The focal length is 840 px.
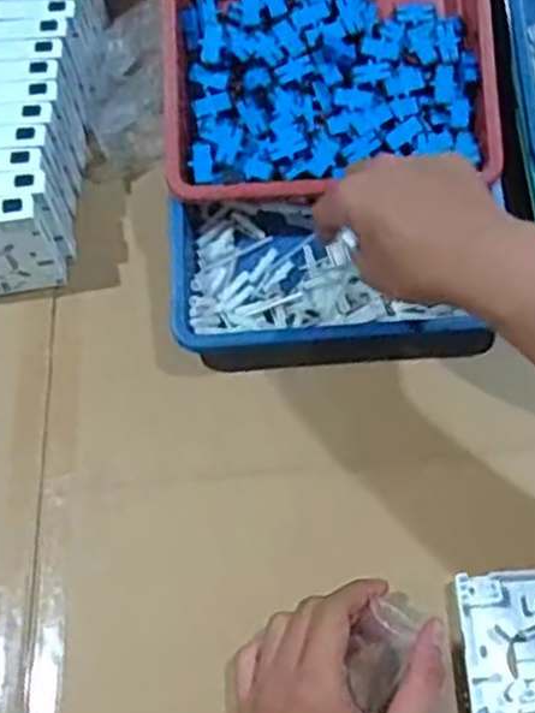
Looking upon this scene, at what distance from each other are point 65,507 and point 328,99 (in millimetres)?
339

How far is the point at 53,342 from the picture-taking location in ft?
2.043

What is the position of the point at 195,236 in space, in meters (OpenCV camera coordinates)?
(-0.053, -0.089, 0.620)

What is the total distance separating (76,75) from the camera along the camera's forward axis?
0.671 meters

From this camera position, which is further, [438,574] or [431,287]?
[438,574]

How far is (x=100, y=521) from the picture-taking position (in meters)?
0.560

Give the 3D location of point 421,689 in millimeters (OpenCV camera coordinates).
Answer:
(82, 176, 452)

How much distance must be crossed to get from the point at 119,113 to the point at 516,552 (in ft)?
1.457

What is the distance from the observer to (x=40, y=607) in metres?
0.543

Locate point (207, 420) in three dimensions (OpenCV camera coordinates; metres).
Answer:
(-0.041, 0.043, 0.588)

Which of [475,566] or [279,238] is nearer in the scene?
[475,566]

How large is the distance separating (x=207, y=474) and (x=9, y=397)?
15.3cm

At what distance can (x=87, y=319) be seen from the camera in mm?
630

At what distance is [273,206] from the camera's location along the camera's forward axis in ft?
2.044

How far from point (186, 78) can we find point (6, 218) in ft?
0.535

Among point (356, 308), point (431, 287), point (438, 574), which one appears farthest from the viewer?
point (356, 308)

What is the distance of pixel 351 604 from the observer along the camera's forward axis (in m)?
0.477

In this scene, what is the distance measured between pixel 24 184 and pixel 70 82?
0.413 feet

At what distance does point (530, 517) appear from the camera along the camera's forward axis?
538 mm

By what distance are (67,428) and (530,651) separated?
33.1 cm

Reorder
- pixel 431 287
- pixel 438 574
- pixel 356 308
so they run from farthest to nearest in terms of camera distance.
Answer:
pixel 356 308, pixel 438 574, pixel 431 287

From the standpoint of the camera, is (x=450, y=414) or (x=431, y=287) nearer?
(x=431, y=287)

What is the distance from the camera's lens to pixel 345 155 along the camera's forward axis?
59.3cm
